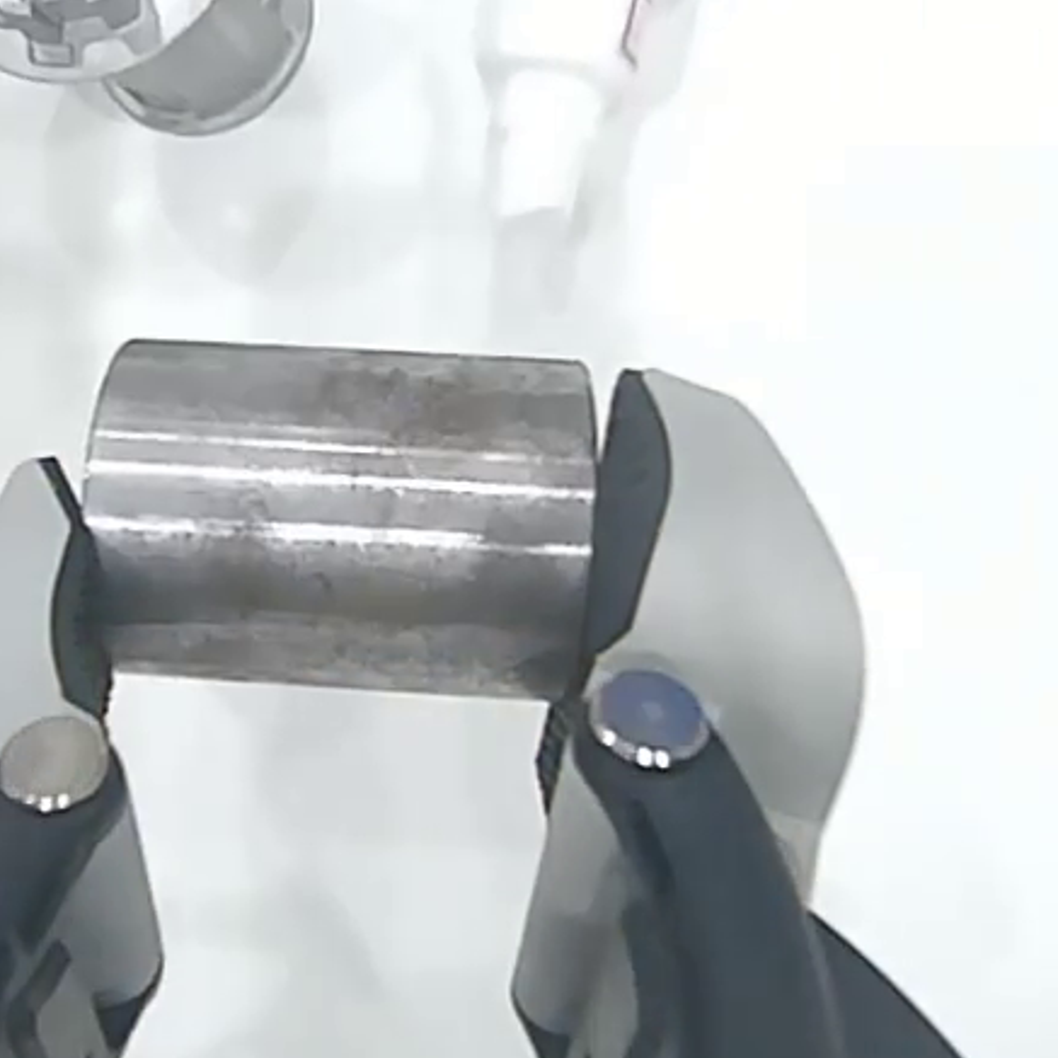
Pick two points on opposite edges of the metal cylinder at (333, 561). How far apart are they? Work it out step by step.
True size ≈ 3.3 cm
Endpoints: (328, 686), (344, 349)
Apparent size = √((344 − 328)² + (686 − 349)²) = 337 px
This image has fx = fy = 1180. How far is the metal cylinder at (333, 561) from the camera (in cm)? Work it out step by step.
Distance = focal length × true size / apparent size = 1180 × 3.3 / 337 = 11.6 cm
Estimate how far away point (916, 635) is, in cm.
20.4
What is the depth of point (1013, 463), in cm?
20.0
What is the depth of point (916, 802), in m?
0.20
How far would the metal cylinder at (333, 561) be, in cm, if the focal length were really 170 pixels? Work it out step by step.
Distance = focal length × true size / apparent size = 170 × 3.3 / 337 = 1.7 cm
